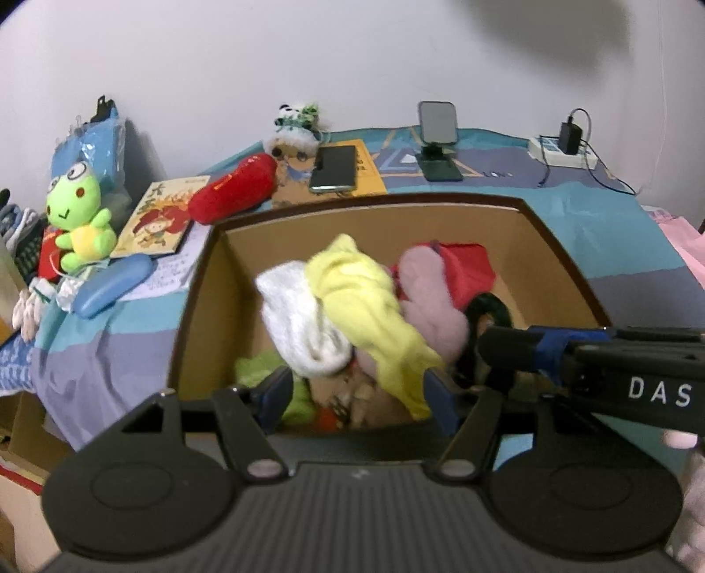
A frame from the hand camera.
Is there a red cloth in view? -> Yep
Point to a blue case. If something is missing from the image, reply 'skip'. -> (115, 287)
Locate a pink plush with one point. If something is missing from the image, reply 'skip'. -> (436, 309)
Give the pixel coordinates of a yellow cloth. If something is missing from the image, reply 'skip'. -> (366, 304)
